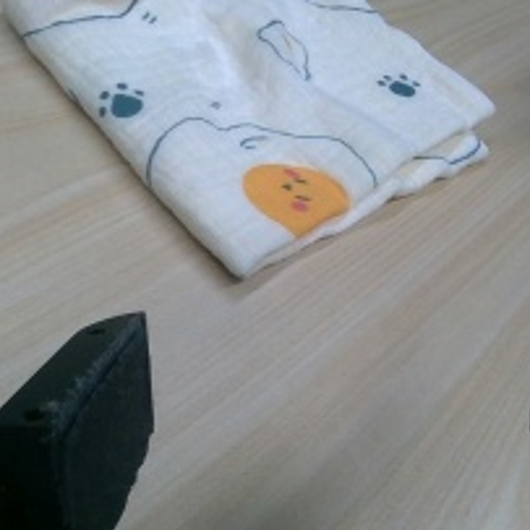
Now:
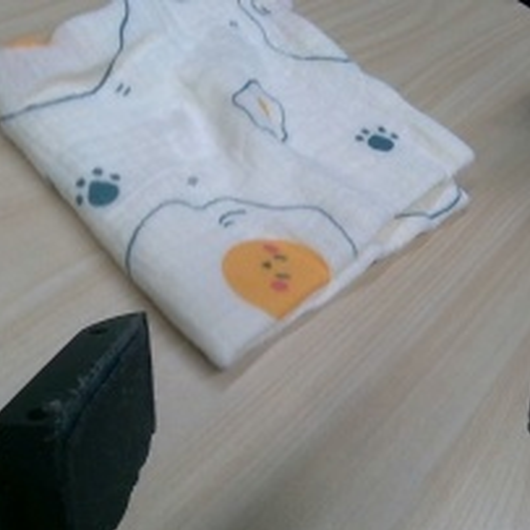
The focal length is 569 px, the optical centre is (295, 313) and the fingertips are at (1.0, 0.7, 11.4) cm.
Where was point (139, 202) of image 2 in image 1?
[162, 115]
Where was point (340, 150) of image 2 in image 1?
[363, 92]
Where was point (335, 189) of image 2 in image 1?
[357, 123]
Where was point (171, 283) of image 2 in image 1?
[190, 191]
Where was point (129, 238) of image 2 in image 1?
[151, 148]
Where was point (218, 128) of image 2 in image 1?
[242, 61]
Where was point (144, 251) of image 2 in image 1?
[166, 160]
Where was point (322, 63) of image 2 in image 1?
[347, 13]
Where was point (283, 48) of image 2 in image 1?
out of view
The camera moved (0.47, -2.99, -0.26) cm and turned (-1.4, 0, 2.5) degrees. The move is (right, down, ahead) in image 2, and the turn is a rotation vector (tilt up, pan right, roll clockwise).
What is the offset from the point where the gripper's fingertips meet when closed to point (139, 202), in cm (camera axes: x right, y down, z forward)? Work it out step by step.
Same point in image 1: (162, 115)
Lens distortion: small
Corrected for the turn = (162, 115) rotated by (1.4, 0, -2.5) degrees = (152, 105)
Disparity in y = 105 - 202 = -97 px
Pixels from centre = 105 - 313 = -208 px
Depth = (focal length · move down - pixels from centre · move ahead) / disparity = (569 · (-2.99) - (-208) · (-0.26)) / (-97) = (-1701.31 - 54.08) / (-97) = -1755.39 / (-97) = 18.1 cm
Right of the camera = (x - centre x) · depth / focal length = (139 - 295) · 18.1 / 569 = -5.0 cm
Down from the camera = (y - centre y) · depth / focal length = (202 - 313) · 18.1 / 569 = -3.5 cm
Offset = (right, down, depth) - fingertips = (-5.0, -3.5, 18.1) - (1.0, 0.7, 11.4) = (-6.0, -4.2, 6.7) cm
Between the fingers? no
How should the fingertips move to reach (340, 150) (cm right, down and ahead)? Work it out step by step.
Same point in image 1: (363, 92)
Lens distortion: small
Corrected for the turn = (363, 92) rotated by (1.4, 0, -2.5) degrees = (354, 73)
Disparity in y = 73 - 150 = -77 px
Pixels from centre = 73 - 313 = -240 px
Depth = (focal length · move down - pixels from centre · move ahead) / disparity = (569 · (-2.99) - (-240) · (-0.26)) / (-77) = (-1701.31 - 62.4) / (-77) = -1763.71 / (-77) = 22.9 cm
Right of the camera = (x - centre x) · depth / focal length = (340 - 295) · 22.9 / 569 = 1.8 cm
Down from the camera = (y - centre y) · depth / focal length = (150 - 313) · 22.9 / 569 = -6.6 cm
Offset = (right, down, depth) - fingertips = (1.8, -6.6, 22.9) - (1.0, 0.7, 11.4) = (0.8, -7.3, 11.5) cm
Between the fingers? no
